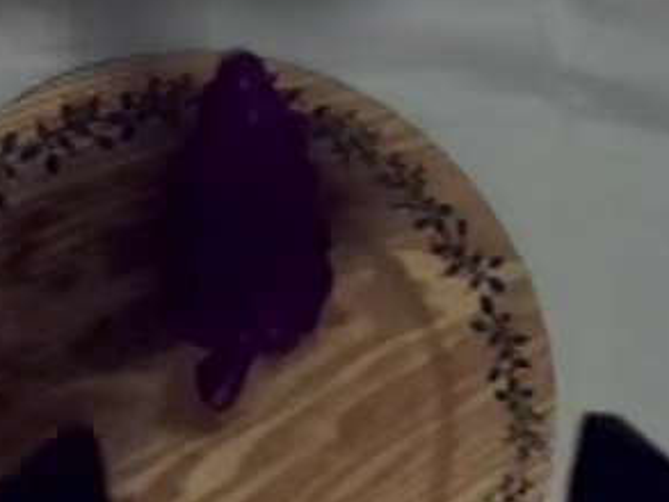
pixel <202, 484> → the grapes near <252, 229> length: 11.3 centimetres
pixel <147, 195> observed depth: 34.6 centimetres
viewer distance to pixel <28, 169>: 32.9 centimetres
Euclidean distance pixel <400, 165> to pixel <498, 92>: 5.9 centimetres
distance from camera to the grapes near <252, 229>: 31.2 centimetres
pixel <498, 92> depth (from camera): 38.4 centimetres
